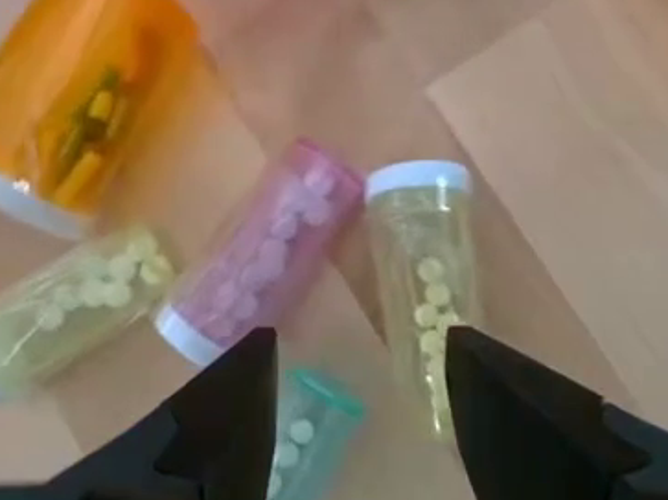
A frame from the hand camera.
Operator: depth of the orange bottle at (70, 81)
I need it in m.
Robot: 0.15 m
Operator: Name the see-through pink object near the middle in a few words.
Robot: A pill bottle
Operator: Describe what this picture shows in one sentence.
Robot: Two black gripper fingers reach over several translucent colored bottles, most holding small round pale pieces, scattered on a brown papery surface.
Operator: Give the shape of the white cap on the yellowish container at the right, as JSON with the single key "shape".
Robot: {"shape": "round"}
